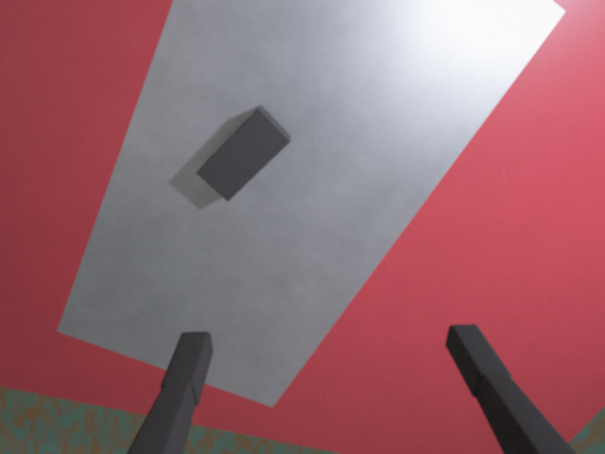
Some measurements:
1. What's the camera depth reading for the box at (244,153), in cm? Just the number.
31.9
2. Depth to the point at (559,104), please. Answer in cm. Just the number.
33.9
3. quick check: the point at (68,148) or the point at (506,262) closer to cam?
point at (68,148)
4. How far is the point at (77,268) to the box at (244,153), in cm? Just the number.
24.2
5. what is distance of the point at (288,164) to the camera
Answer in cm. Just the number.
35.4
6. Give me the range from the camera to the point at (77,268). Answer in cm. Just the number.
39.6
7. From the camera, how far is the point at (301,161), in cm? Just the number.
35.4
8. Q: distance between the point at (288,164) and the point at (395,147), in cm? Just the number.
10.8
